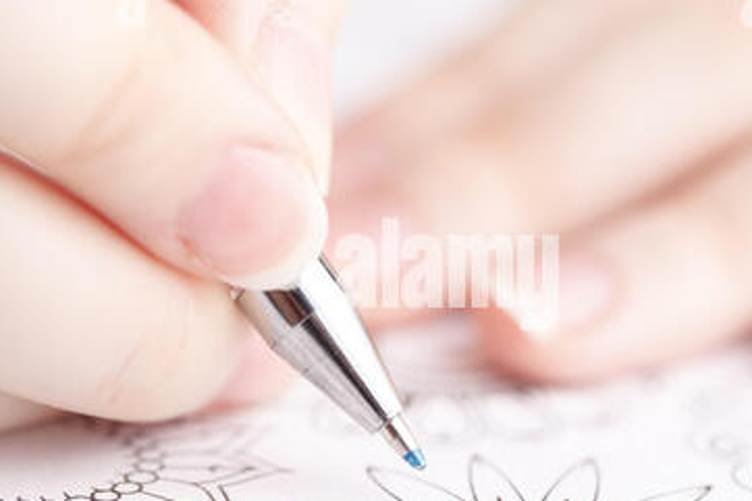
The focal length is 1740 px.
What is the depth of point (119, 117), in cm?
14.4
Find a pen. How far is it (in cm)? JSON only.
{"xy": [333, 352], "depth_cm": 16.1}
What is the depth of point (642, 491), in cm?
16.4
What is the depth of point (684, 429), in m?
0.182
